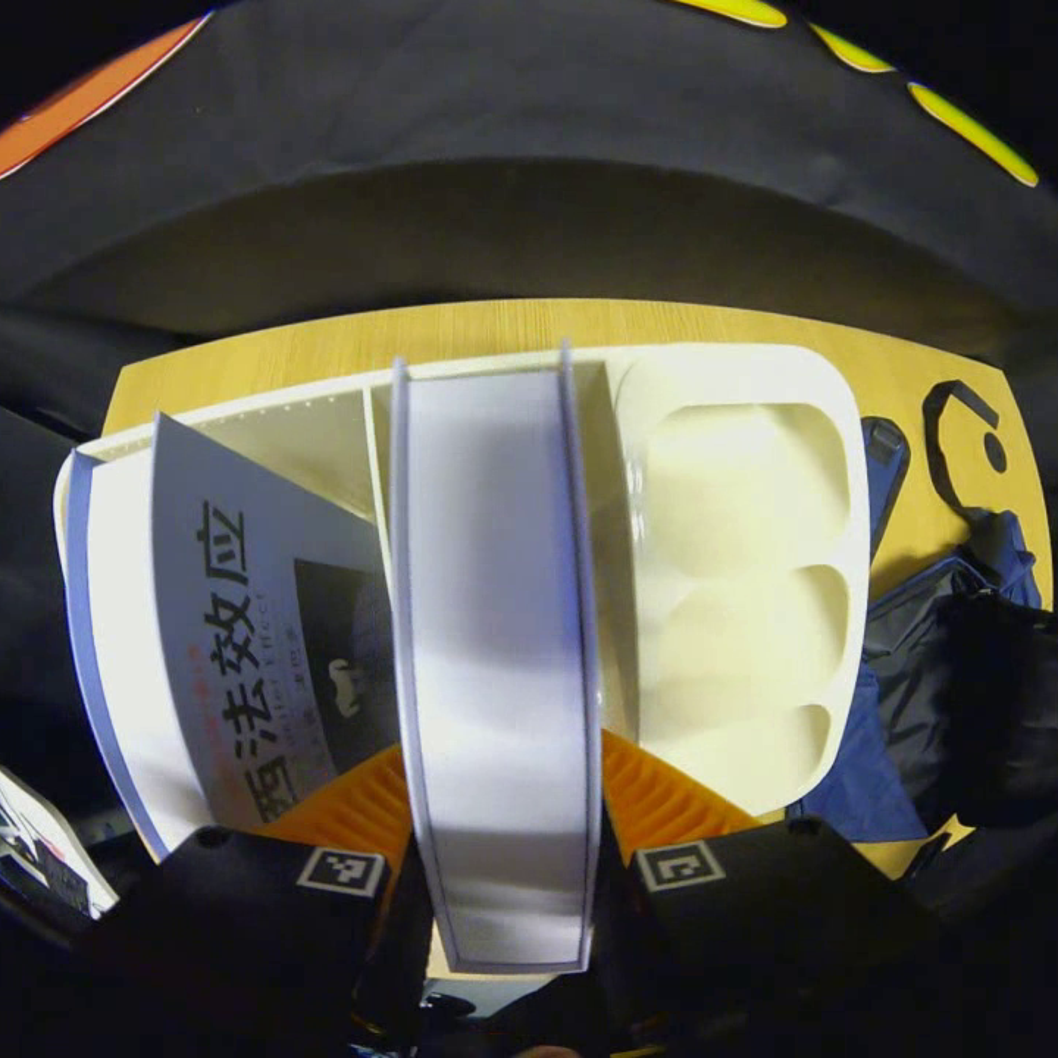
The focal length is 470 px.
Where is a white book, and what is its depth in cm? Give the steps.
Pixel: (492, 578)
Edges: (395, 669), (596, 658)
Size in the image = √((596 - 395)² + (669 - 658)²) = 201 px
True size ≈ 4.2 cm
Depth = focal length × true size / size in the image = 470 × 4.2 / 201 = 9.8 cm
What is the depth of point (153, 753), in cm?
6.7
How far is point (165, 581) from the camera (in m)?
0.076
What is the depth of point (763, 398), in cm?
13.6
